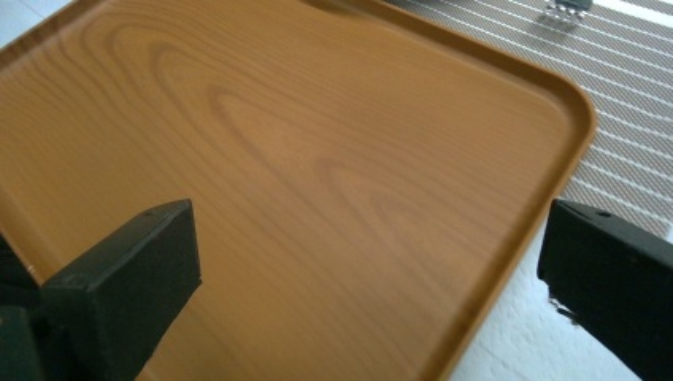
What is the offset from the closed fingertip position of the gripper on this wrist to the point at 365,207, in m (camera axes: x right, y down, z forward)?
(0.007, 0.003, 0.072)

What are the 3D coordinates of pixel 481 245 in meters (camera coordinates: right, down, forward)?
(0.071, 0.027, 0.169)

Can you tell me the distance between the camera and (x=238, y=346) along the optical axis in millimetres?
161

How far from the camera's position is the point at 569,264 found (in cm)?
8.3

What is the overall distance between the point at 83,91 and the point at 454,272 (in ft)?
0.914

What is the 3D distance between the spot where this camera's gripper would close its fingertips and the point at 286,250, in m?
0.079

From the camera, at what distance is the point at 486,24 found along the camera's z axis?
0.237 m

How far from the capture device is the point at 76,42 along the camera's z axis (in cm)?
27.5

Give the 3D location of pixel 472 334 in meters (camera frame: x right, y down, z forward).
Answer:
(0.057, 0.060, 0.143)

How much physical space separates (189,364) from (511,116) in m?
0.214

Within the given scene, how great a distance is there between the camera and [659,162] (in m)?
0.180

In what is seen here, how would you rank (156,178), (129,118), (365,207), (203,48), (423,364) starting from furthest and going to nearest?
(203,48) > (129,118) > (156,178) > (365,207) > (423,364)

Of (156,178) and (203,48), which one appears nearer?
(156,178)

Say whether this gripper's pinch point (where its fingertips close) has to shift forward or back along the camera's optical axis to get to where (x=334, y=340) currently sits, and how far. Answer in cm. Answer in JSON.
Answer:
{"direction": "forward", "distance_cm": 4.5}

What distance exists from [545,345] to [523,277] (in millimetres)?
30

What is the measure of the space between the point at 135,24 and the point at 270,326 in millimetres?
264

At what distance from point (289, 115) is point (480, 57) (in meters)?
0.125

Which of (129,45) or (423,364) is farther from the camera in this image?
(129,45)

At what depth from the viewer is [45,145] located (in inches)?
9.08

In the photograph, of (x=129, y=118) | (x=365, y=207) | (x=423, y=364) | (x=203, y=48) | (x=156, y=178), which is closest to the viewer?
(x=423, y=364)

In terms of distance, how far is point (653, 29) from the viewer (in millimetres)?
220

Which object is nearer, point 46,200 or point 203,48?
point 46,200

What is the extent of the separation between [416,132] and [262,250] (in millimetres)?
109

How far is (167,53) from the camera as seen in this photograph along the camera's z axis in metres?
0.258

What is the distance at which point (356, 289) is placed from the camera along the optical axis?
6.54 inches

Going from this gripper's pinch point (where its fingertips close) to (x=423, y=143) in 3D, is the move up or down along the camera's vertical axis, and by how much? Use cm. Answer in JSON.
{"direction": "up", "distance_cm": 3.3}

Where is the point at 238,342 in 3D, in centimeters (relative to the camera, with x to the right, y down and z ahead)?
(-4.6, 7.2, 16.1)
